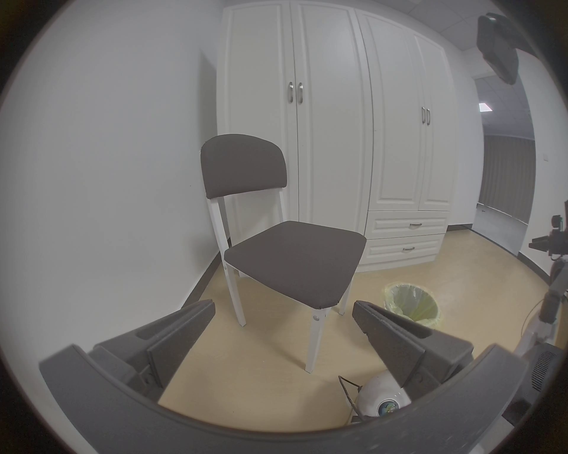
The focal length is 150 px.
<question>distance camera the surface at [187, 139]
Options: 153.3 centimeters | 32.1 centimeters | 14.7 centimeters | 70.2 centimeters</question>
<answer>70.2 centimeters</answer>
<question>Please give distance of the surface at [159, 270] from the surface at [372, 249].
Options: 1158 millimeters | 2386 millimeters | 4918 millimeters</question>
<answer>1158 millimeters</answer>
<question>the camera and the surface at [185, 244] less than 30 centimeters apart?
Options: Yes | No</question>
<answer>No</answer>
